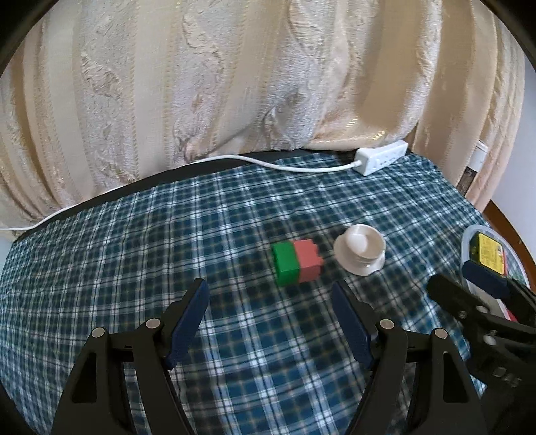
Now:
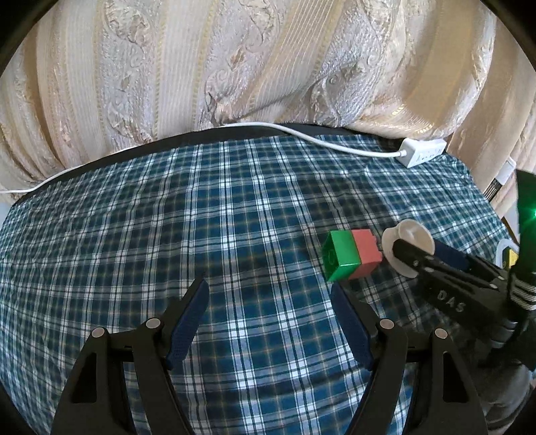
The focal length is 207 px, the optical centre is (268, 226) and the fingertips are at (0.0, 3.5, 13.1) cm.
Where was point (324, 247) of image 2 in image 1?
[274, 258]
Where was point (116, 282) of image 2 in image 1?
[114, 300]
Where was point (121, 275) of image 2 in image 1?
[118, 294]
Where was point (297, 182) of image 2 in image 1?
[255, 206]
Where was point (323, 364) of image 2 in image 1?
[278, 354]
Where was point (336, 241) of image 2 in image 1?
[279, 252]
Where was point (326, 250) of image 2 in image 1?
[274, 260]
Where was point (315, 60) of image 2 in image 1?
[260, 95]
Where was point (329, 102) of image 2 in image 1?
[281, 129]
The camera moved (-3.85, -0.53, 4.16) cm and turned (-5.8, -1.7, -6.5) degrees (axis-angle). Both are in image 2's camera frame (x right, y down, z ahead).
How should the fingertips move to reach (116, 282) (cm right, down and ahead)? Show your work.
Same point in image 1: (114, 300)
Lens distortion: too large to triangulate
Estimated depth ~ 14.9 cm
Right of the camera ~ -14.3 cm
Down from the camera ~ 5.2 cm
From the fingertips = (right, down, depth) - fingertips = (-14.3, 5.2, 14.9) - (0.0, 3.5, 13.1) = (-14.3, 1.7, 1.8) cm
Is that point where the fingertips would close? no
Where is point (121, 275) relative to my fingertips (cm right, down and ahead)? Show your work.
Same point in image 1: (118, 294)
Lens distortion: too large to triangulate
Estimated depth ~ 15.5 cm
Right of the camera ~ -13.9 cm
Down from the camera ~ 4.6 cm
From the fingertips = (right, down, depth) - fingertips = (-13.9, 4.6, 15.5) - (0.0, 3.5, 13.1) = (-13.9, 1.1, 2.4) cm
Is that point where the fingertips would close? no
